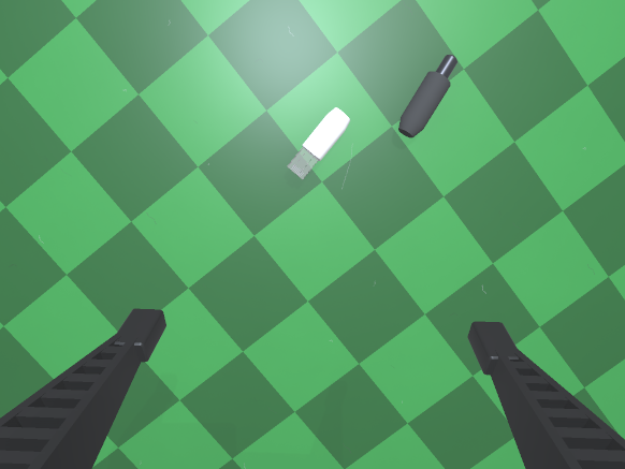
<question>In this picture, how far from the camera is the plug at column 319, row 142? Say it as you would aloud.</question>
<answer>Twenty-one centimetres</answer>
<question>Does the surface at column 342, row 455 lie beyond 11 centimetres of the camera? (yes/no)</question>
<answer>Yes</answer>
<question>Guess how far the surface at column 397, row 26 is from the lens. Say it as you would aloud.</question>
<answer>Twenty-two centimetres</answer>
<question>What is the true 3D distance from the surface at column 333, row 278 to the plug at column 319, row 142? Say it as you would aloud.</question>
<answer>Eight centimetres</answer>
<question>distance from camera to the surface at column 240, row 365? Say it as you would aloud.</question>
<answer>Twenty-four centimetres</answer>
